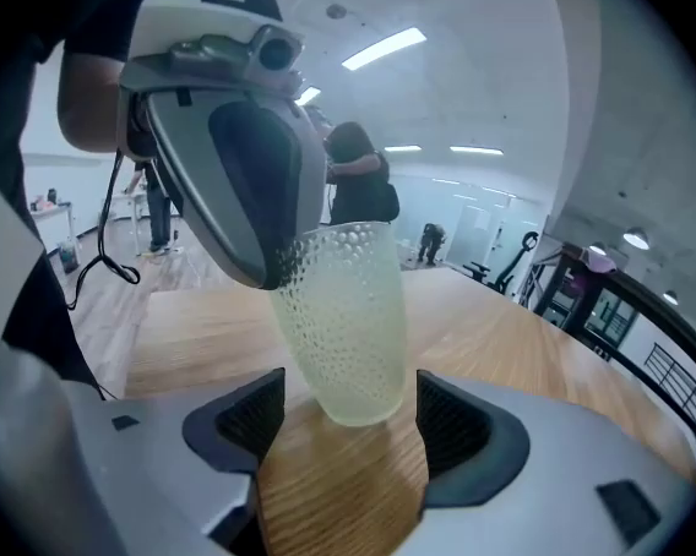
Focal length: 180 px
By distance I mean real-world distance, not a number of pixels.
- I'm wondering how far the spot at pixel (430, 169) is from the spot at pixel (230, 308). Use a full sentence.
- From the spot at pixel (230, 308) to the spot at pixel (430, 169) it is 232.4 in.
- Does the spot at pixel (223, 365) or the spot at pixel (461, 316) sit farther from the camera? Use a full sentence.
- Of the spot at pixel (223, 365) and the spot at pixel (461, 316), the more distant from the viewpoint is the spot at pixel (461, 316).
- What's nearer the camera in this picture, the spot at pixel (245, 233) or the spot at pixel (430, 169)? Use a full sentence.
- From the camera's viewpoint, the closer of the spot at pixel (245, 233) and the spot at pixel (430, 169) is the spot at pixel (245, 233).
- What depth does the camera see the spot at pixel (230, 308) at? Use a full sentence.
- The spot at pixel (230, 308) appears at a camera distance of 7.4 in.
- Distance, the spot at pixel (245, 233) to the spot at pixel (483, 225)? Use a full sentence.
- The real-world distance between the spot at pixel (245, 233) and the spot at pixel (483, 225) is approximately 216.7 in.
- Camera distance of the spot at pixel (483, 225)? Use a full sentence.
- The photo places the spot at pixel (483, 225) at a depth of 160.4 in.
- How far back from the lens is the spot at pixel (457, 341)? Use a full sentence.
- The estimated depth of the spot at pixel (457, 341) from the camera is 8.7 in.
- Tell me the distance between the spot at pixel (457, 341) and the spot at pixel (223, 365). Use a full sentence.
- The straight-line distance between the spot at pixel (457, 341) and the spot at pixel (223, 365) is 10.5 in.
